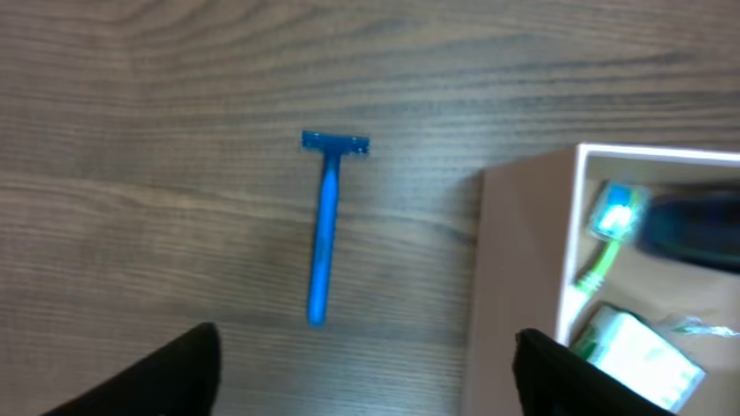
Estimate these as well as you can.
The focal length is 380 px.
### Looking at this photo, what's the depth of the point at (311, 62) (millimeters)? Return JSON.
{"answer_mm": 231}

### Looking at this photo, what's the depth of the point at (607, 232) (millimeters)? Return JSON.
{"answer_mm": 224}

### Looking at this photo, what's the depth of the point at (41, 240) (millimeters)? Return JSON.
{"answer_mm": 228}

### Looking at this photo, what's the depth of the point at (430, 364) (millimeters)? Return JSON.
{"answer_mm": 236}

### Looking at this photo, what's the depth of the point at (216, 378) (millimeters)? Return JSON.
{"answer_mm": 93}

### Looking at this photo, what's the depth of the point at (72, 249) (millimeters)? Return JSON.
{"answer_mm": 229}

